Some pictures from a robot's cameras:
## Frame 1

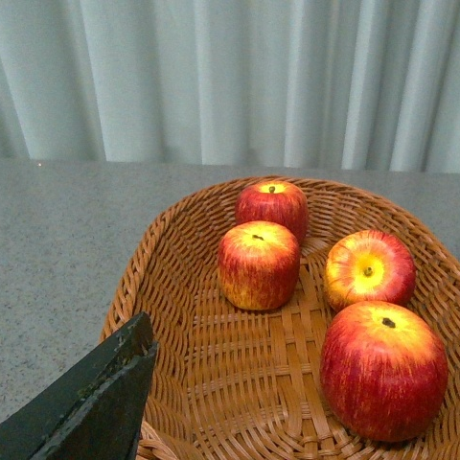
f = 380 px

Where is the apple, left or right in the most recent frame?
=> right
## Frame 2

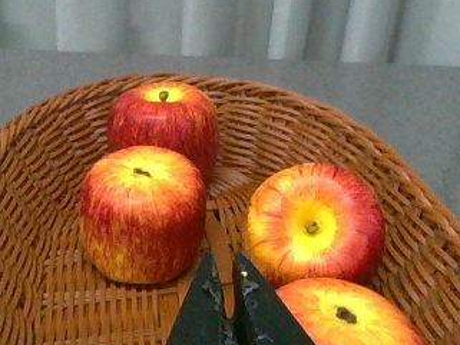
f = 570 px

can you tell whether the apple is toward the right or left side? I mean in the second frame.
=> left
